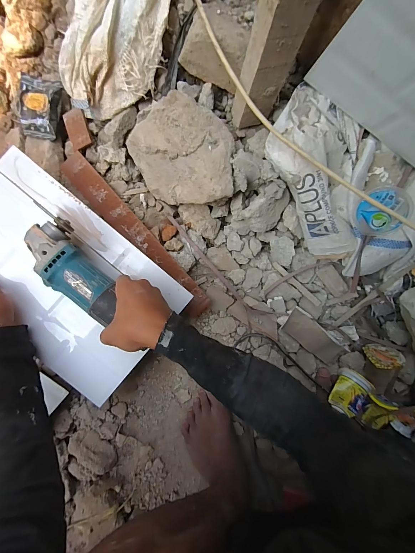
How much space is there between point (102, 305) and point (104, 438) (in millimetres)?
321

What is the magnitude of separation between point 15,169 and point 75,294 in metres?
0.258

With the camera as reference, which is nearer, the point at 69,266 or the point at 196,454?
the point at 69,266

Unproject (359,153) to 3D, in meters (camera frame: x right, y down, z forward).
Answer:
(0.255, -0.207, 0.432)

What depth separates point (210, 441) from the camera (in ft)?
1.713

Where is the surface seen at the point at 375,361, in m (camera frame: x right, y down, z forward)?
(0.339, 0.173, 0.520)

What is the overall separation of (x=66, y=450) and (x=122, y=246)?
1.341 ft

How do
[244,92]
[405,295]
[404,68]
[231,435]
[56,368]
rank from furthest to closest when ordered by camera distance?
[231,435] > [405,295] > [56,368] > [244,92] > [404,68]

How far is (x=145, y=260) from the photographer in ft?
1.468

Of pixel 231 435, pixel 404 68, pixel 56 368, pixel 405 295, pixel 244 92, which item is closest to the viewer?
pixel 404 68

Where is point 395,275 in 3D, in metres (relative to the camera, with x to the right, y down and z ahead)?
(0.386, -0.003, 0.528)

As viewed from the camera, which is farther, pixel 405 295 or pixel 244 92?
pixel 405 295

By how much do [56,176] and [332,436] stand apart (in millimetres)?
633

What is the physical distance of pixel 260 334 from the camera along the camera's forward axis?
1.817 feet

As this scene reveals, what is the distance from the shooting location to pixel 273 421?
1.095 feet

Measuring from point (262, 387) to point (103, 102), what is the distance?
536mm

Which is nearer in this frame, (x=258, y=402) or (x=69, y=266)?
(x=258, y=402)

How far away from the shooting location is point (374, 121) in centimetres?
40.5

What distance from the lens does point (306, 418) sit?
31.7 cm

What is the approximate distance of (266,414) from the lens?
33.4cm

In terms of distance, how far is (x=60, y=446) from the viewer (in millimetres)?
497

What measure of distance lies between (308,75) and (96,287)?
448 millimetres

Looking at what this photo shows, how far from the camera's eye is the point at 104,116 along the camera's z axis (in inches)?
18.54
